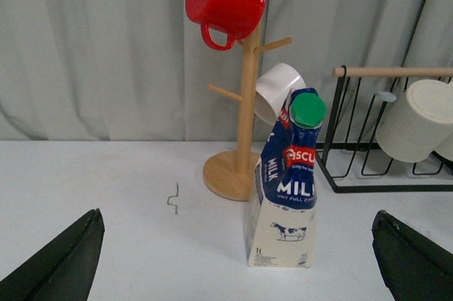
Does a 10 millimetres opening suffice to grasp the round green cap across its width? no
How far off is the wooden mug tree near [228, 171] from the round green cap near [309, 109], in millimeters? 261 millimetres
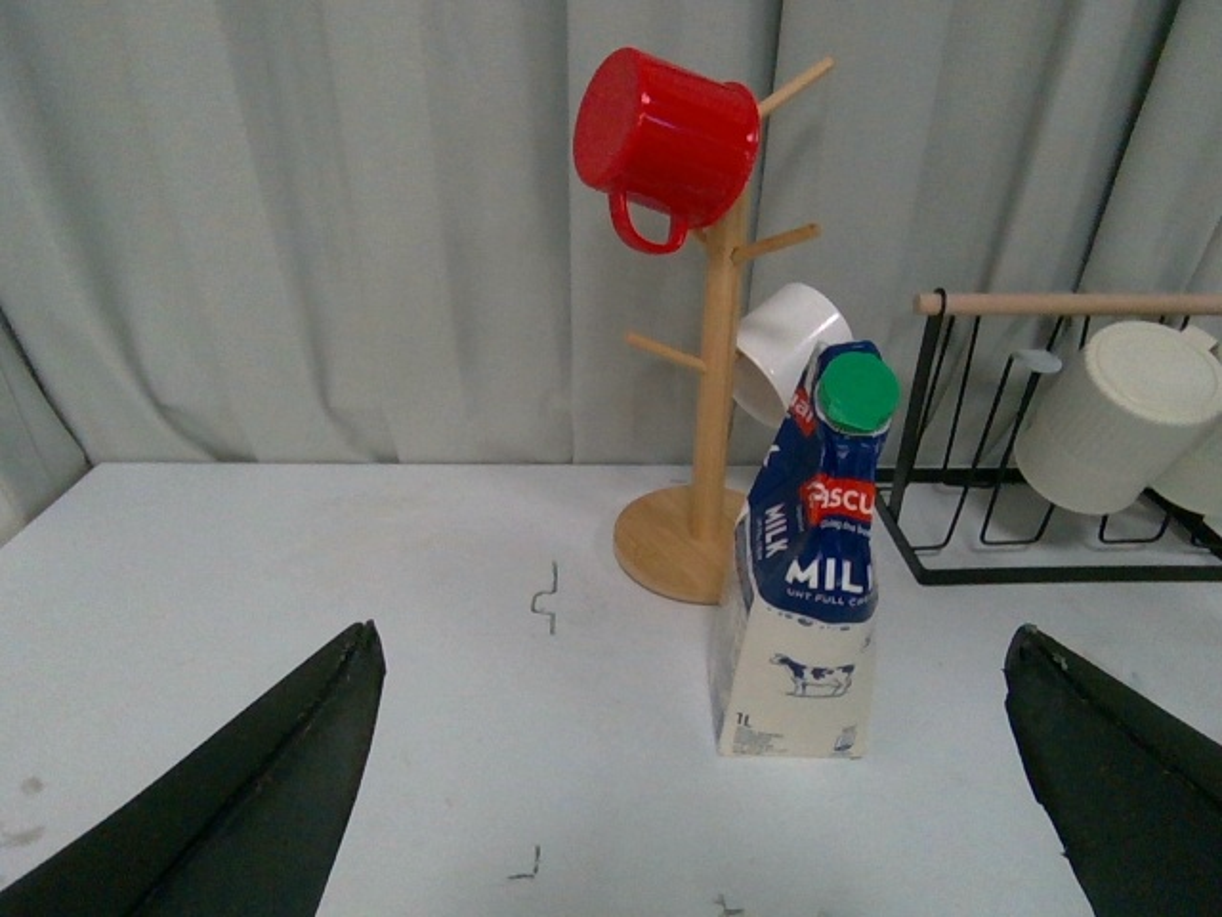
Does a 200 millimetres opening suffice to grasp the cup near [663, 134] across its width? yes
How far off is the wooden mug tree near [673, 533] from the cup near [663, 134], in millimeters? 273 millimetres
